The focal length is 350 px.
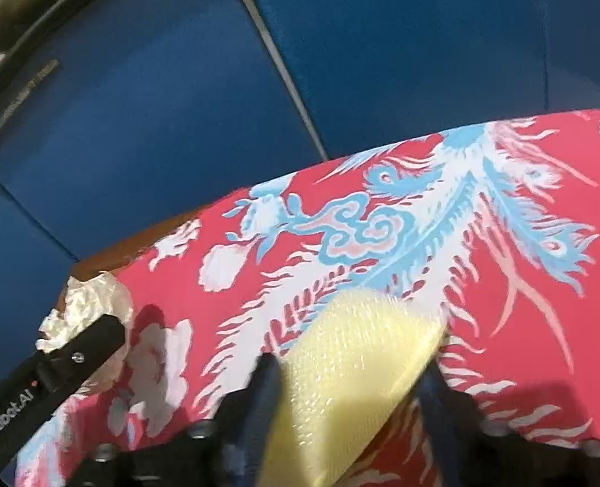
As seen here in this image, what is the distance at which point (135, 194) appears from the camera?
41.7 centimetres

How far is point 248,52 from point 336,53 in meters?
0.11

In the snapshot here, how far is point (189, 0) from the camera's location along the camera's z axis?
296mm

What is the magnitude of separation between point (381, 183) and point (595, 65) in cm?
75.7

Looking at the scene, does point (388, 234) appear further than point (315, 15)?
No

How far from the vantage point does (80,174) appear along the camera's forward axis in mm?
371

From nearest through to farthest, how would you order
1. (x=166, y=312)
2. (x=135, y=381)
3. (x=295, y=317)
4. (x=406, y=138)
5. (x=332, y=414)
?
1. (x=332, y=414)
2. (x=295, y=317)
3. (x=135, y=381)
4. (x=166, y=312)
5. (x=406, y=138)

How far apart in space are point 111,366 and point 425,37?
499 millimetres

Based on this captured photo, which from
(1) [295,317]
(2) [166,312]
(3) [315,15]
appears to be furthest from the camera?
(3) [315,15]

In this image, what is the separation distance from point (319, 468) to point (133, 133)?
0.40 m

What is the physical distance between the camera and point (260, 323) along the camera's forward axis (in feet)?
0.56

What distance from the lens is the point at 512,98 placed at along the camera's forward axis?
49.8 cm

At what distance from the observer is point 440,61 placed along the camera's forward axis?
424 millimetres

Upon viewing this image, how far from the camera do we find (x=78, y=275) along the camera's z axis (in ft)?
1.08

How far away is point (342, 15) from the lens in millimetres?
355

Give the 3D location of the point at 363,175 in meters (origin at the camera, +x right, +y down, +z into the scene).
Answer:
(0.037, -0.042, 0.204)

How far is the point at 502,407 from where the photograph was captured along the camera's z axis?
0.10 meters

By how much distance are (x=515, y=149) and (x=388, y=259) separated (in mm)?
102

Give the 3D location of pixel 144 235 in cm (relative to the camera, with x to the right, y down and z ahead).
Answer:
(-14.1, -1.0, 29.2)

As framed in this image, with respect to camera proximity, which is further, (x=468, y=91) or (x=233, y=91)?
(x=468, y=91)

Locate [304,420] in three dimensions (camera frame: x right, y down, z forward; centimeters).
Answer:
(0.0, 6.0, 10.7)

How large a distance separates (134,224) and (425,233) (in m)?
0.40

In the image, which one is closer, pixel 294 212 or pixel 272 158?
pixel 294 212
